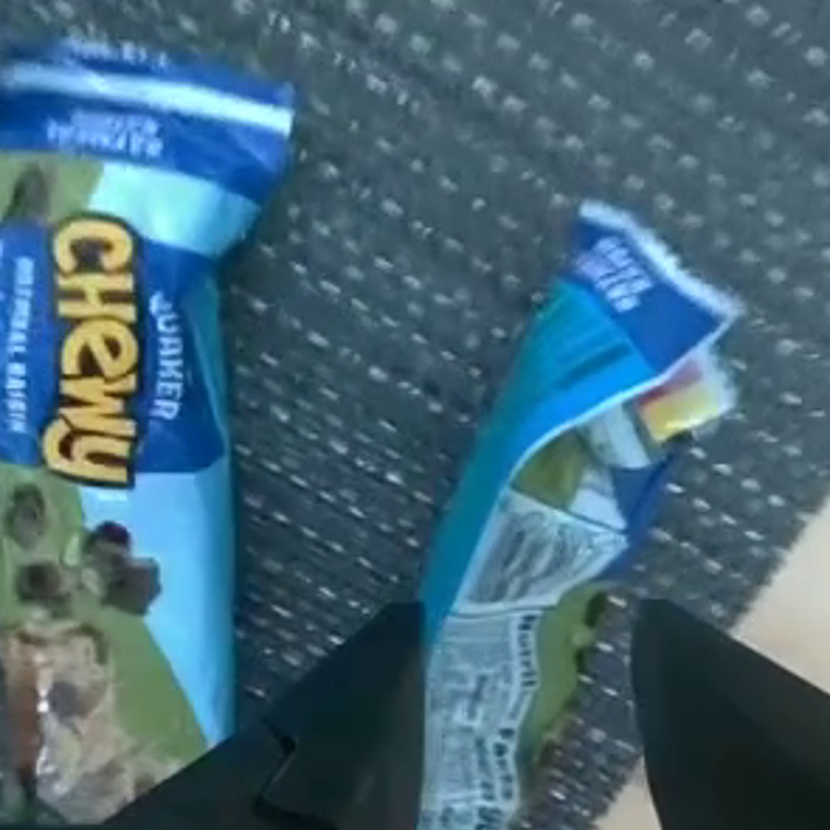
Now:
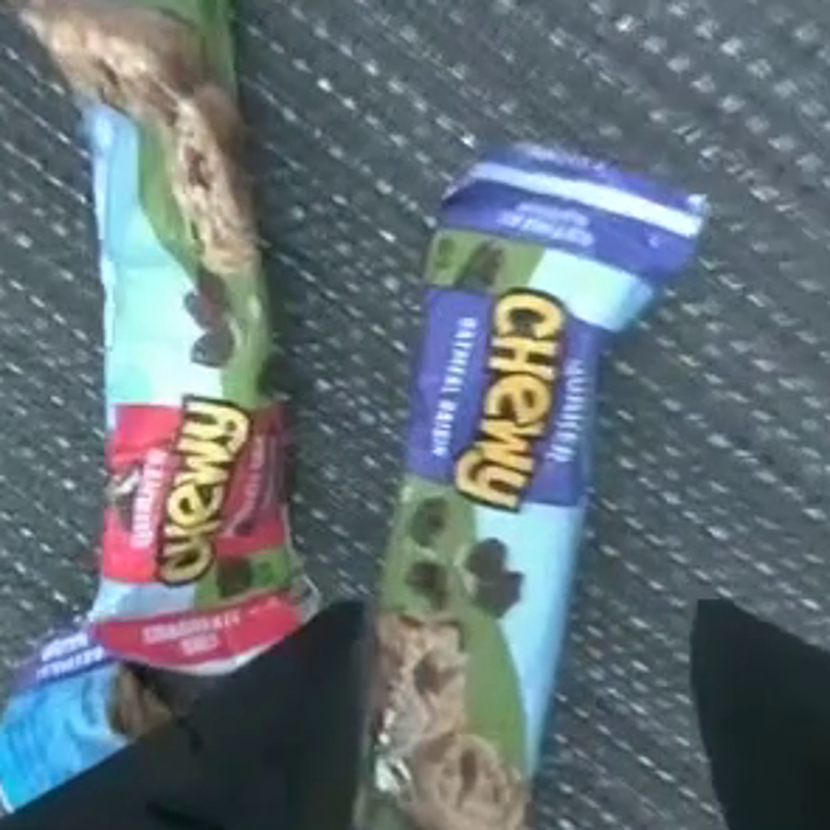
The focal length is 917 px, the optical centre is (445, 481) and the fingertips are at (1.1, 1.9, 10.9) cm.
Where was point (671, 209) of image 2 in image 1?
[254, 103]
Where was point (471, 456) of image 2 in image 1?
[58, 428]
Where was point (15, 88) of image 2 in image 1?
out of view
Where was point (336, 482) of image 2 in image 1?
out of view
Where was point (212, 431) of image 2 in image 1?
out of view
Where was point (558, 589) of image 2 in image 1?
[209, 570]
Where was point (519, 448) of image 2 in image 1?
[113, 410]
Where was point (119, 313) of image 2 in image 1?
out of view
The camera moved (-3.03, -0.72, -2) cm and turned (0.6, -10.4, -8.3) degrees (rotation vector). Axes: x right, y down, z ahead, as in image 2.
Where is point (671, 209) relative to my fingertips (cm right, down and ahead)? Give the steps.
Same point in image 1: (254, 103)
Lens distortion: small
Corrected for the turn = (254, 103) rotated by (-0.6, 10.4, 8.3) degrees = (477, 109)
Shift in x = 477 - 671 = -194 px
Pixels from centre = 477 - 445 = 32 px
Depth = (focal length · move right - pixels from centre · move ahead) / shift = (917 · (-3.03) - 32 · (-2)) / (-194) = (-2778.51 - (-64)) / (-194) = -2714.51 / (-194) = 14.0 cm
Right of the camera = (x - centre x) · depth / focal length = (671 - 445) · 14.0 / 917 = 3.5 cm
Down from the camera = (y - centre y) · depth / focal length = (209 - 481) · 14.0 / 917 = -4.2 cm
From the fingertips = (right, down, depth) - fingertips = (3.5, -4.2, 14.0) - (1.1, 1.9, 10.9) = (2.4, -6.1, 3.1) cm
Between the fingers? no
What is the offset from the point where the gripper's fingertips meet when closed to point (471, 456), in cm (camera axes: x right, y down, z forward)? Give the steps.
Same point in image 1: (58, 428)
Lens distortion: small
Corrected for the turn = (58, 428) rotated by (-0.6, 10.4, 8.3) degrees = (252, 400)
Shift in x = 252 - 471 = -219 px
Pixels from centre = 252 - 445 = -193 px
Depth = (focal length · move right - pixels from centre · move ahead) / shift = (917 · (-3.03) - (-193) · (-2)) / (-219) = (-2778.51 - 386) / (-219) = -3164.51 / (-219) = 14.4 cm
Right of the camera = (x - centre x) · depth / focal length = (471 - 445) · 14.4 / 917 = 0.4 cm
Down from the camera = (y - centre y) · depth / focal length = (456 - 481) · 14.4 / 917 = -0.4 cm
From the fingertips = (right, down, depth) - fingertips = (0.4, -0.4, 14.4) - (1.1, 1.9, 10.9) = (-0.7, -2.3, 3.5) cm
Between the fingers? no
